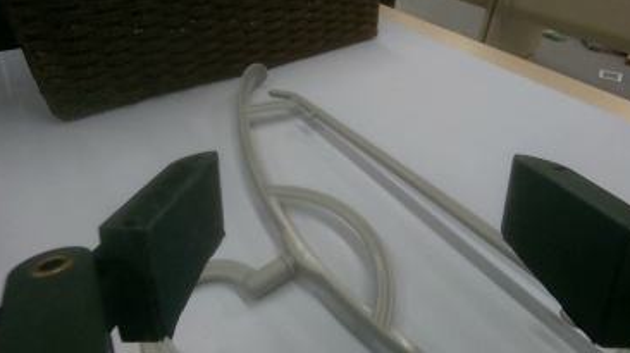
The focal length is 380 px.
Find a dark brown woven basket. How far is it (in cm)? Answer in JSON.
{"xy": [136, 30], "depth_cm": 32.9}
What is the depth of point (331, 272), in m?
0.22
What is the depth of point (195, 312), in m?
0.20
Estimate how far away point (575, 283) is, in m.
0.07
